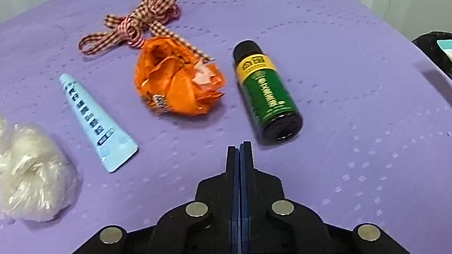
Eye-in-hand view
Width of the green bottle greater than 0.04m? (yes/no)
No
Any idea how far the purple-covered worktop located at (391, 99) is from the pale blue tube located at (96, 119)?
0.190m
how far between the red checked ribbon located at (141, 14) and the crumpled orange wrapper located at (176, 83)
0.103m
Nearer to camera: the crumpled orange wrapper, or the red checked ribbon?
The crumpled orange wrapper
